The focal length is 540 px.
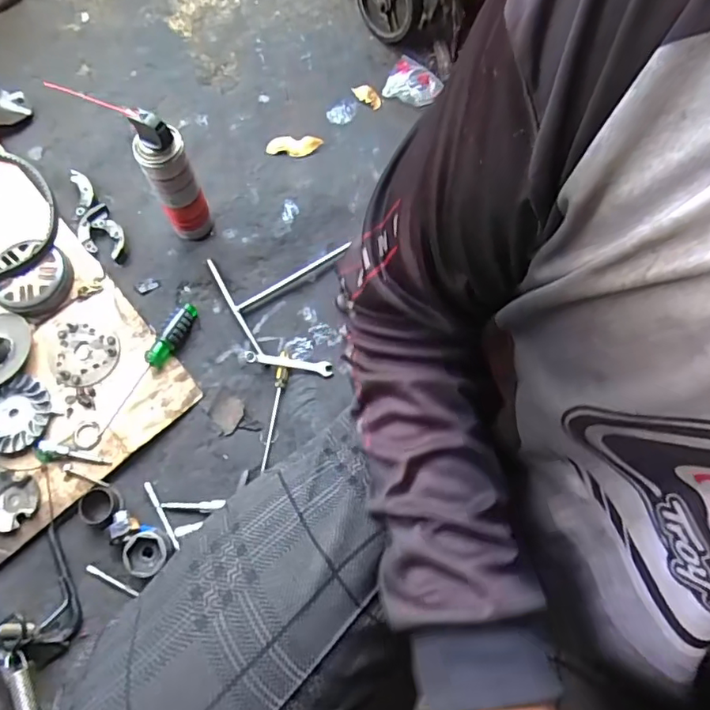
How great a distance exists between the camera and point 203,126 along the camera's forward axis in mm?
896

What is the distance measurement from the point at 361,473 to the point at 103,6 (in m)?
1.04

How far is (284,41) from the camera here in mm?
953

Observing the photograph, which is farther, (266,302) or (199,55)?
(199,55)

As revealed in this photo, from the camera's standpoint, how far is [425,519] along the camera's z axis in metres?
0.32

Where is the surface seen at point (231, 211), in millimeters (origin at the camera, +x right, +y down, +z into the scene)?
(-206, -238, 854)

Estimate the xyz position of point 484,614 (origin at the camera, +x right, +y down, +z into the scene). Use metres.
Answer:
(0.063, 0.129, 0.289)

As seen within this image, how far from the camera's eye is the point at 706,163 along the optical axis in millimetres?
165

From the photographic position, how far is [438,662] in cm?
29.7

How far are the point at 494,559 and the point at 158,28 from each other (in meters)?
1.05

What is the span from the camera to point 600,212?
0.19 meters

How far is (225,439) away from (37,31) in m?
0.82

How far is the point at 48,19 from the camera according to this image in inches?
35.75

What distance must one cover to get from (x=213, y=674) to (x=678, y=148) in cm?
36.5

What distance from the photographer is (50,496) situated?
0.72 meters

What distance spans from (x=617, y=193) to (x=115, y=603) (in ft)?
2.53

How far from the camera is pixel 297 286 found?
834 mm

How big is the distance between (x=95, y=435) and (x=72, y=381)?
89mm

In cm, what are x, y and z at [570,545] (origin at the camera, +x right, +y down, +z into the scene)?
(12.6, 11.2, 34.4)

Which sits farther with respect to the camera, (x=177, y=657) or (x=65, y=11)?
(x=65, y=11)

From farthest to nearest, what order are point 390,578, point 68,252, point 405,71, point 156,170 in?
point 405,71
point 68,252
point 156,170
point 390,578

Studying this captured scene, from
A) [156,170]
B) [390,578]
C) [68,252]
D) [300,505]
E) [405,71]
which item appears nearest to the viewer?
[390,578]
